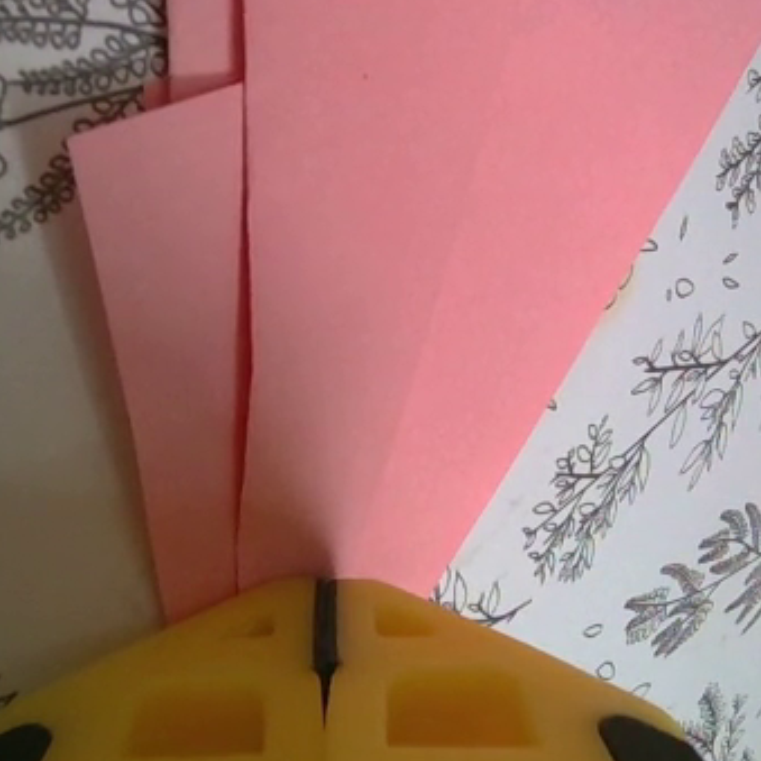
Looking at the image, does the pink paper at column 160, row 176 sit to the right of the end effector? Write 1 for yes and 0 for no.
0
